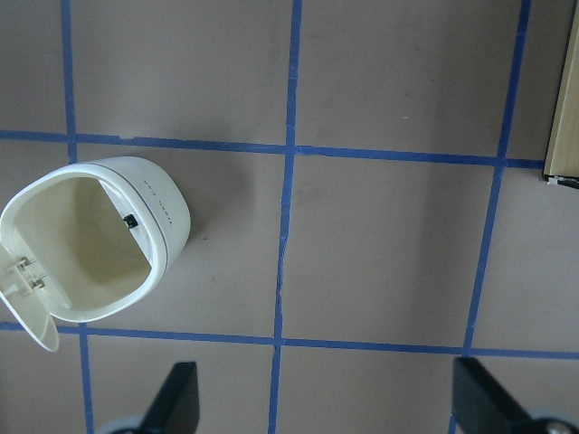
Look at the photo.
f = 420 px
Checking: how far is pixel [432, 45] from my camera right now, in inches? 17in
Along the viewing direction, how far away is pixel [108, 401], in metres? 0.54m
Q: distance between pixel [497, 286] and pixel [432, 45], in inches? 11in
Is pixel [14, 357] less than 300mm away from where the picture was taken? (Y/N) N
